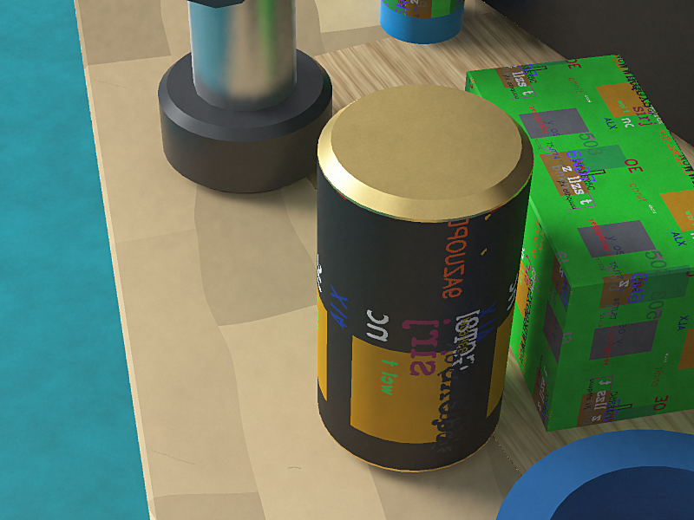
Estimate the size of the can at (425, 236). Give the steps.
Physical span ≈ 13.2 cm
Edge pixels: (425, 85), (425, 471)
Span in pixels = 471 - 85 = 386 px
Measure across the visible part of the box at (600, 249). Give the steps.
Physical span ≈ 14.3 cm
Edge pixels: (567, 60), (630, 418)
Span in pixels = sqrt((630 - 567)^2 + (418 - 60)^2) = 364 px
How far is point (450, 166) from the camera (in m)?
0.405
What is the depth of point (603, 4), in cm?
61.3
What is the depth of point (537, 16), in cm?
65.5
